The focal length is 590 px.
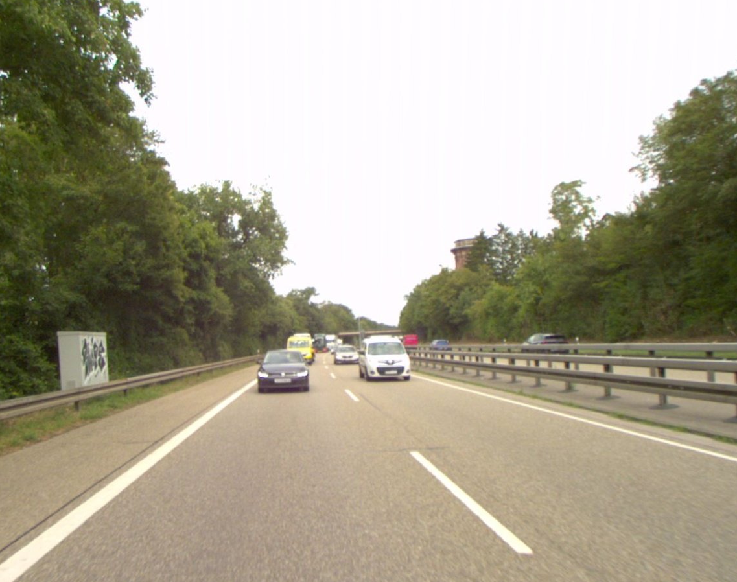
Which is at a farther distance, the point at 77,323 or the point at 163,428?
the point at 77,323

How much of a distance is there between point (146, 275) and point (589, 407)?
17.5 m

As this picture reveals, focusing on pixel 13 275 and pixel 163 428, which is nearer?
pixel 163 428

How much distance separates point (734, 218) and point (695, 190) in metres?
5.06

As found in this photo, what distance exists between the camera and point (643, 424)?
36.3 ft

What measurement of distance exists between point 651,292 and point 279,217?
36.8 metres

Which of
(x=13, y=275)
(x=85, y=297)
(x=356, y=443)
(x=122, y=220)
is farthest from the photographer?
(x=122, y=220)

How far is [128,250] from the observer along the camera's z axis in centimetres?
2262

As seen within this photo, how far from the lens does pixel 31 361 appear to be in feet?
62.0

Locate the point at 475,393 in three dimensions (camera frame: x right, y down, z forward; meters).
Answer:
(3.18, 3.21, 18.64)

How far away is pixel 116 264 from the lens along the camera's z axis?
858 inches

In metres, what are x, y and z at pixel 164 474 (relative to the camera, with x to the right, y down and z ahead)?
(-2.75, 2.46, 7.42)

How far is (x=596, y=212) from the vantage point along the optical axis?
7060cm

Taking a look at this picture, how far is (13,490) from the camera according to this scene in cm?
660

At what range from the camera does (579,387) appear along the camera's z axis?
14464 mm

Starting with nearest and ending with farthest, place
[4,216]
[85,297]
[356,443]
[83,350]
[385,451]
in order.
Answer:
1. [385,451]
2. [356,443]
3. [4,216]
4. [83,350]
5. [85,297]

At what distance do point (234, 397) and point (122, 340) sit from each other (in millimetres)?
12591

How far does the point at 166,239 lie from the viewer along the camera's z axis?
2480cm

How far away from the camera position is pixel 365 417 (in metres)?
13.3

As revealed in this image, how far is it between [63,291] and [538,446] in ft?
60.5

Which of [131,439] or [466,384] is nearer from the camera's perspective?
[131,439]

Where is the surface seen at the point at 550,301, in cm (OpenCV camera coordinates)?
(1667, 127, 5864)

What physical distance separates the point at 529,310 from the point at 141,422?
57.7 meters
